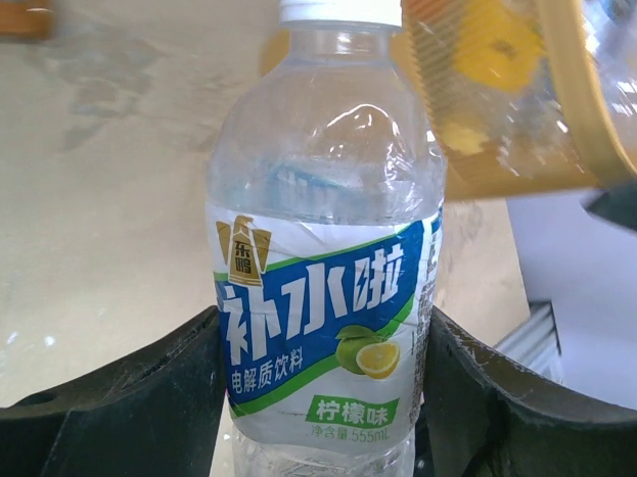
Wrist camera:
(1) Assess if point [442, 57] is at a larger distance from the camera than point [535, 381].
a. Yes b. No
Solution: a
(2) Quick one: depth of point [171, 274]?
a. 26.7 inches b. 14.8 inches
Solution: b
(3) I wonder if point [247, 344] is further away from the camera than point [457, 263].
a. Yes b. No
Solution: b
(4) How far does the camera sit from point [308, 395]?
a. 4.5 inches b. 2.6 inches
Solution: a
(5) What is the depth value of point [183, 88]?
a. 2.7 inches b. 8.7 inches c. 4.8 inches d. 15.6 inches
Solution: d
